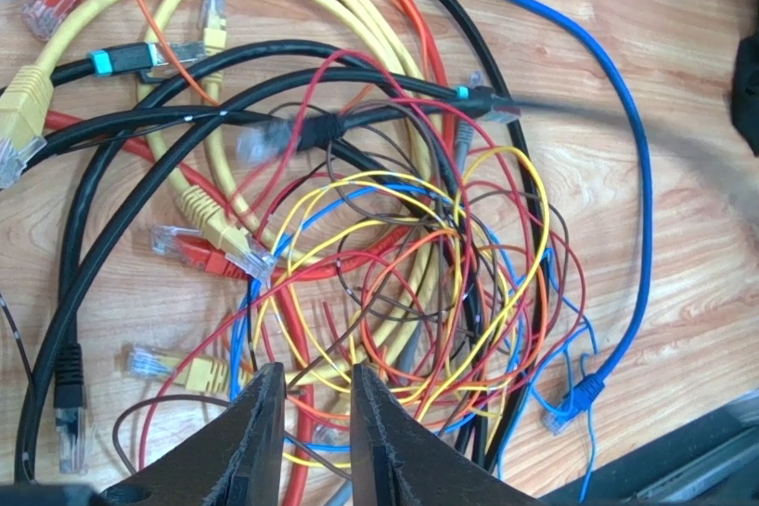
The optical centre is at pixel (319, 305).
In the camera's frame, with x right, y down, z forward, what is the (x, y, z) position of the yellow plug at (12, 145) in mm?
(-92, -48, 180)
